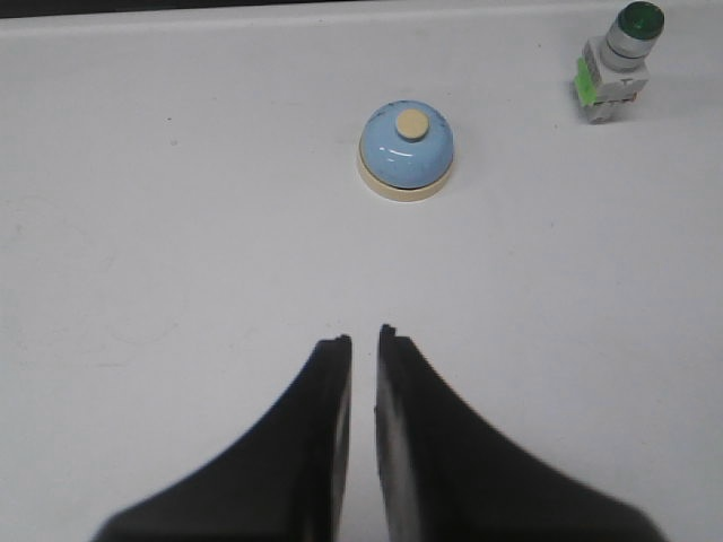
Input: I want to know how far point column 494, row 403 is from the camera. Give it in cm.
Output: about 31.3 cm
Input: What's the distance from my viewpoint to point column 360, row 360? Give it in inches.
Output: about 12.6 in
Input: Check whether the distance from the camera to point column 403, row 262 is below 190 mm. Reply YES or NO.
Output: NO
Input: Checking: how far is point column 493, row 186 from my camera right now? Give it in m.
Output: about 0.369 m
